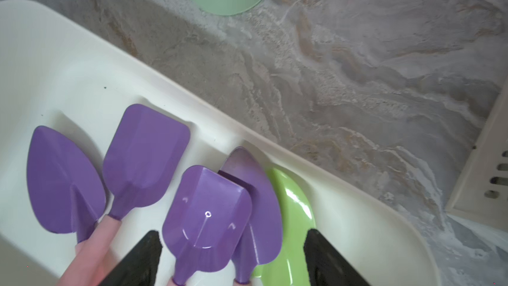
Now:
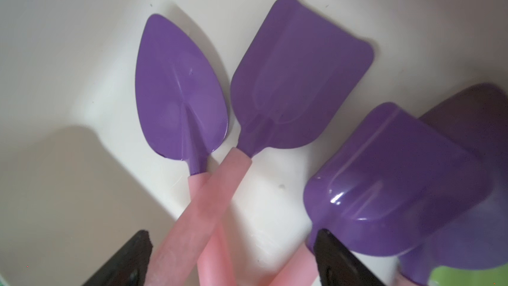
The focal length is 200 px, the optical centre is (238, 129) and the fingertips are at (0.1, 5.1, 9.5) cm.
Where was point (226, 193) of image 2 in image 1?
[94, 253]
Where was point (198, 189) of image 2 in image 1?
[78, 254]
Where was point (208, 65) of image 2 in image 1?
[85, 156]
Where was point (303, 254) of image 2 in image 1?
out of view
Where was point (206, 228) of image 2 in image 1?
[76, 285]
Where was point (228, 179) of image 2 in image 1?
[96, 241]
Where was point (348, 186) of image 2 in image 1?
[192, 224]
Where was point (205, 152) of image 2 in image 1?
[93, 221]
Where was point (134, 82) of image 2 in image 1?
[26, 179]
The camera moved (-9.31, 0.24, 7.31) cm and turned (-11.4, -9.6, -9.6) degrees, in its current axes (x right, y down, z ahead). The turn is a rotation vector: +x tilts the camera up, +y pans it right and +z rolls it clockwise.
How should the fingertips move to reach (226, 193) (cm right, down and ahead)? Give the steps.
Same point in image 1: (94, 253)
Lens distortion: small
Corrected for the turn = (94, 253) rotated by (11.4, 9.6, 9.6) degrees = (137, 177)
Shift in x = 137 - 226 = -89 px
Pixels from centre = 137 - 238 = -101 px
Depth = (focal length * move right - pixels from centre * move ahead) / shift = (200 * (-9.31) - (-101) * 7.31) / (-89) = (-1862 - (-738.31)) / (-89) = -1123.69 / (-89) = 12.6 cm
Right of the camera ~ -0.7 cm
Down from the camera ~ 3.8 cm
From the fingertips = (right, down, depth) - fingertips = (-0.7, 3.8, 12.6) - (0.1, 5.1, 9.5) = (-0.8, -1.3, 3.1) cm
Between the fingers? no
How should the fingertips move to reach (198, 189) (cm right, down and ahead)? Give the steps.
Same point in image 1: (78, 254)
Lens distortion: small
Corrected for the turn = (78, 254) rotated by (11.4, 9.6, 9.6) degrees = (125, 175)
Shift in x = 125 - 198 = -73 px
Pixels from centre = 125 - 238 = -113 px
Depth = (focal length * move right - pixels from centre * move ahead) / shift = (200 * (-9.31) - (-113) * 7.31) / (-73) = (-1862 - (-826.03)) / (-73) = -1035.97 / (-73) = 14.2 cm
Right of the camera ~ -2.8 cm
Down from the camera ~ 4.0 cm
From the fingertips = (right, down, depth) - fingertips = (-2.8, 4.0, 14.2) - (0.1, 5.1, 9.5) = (-2.9, -1.1, 4.7) cm
Between the fingers? no
